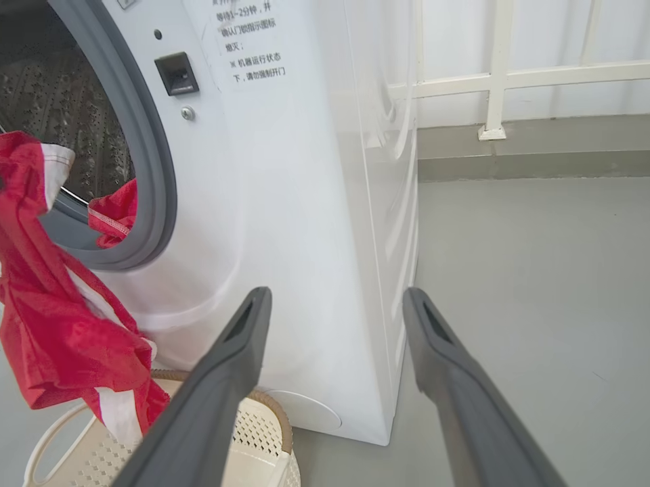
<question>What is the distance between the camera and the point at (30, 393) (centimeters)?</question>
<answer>26.8 cm</answer>
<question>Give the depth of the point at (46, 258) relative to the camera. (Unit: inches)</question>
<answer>10.9 in</answer>
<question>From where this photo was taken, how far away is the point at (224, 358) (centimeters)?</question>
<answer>7.4 cm</answer>
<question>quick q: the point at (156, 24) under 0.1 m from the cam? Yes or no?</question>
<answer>no</answer>
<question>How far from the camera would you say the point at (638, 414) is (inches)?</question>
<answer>15.8 in</answer>
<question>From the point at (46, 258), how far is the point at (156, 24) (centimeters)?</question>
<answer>22.1 cm</answer>
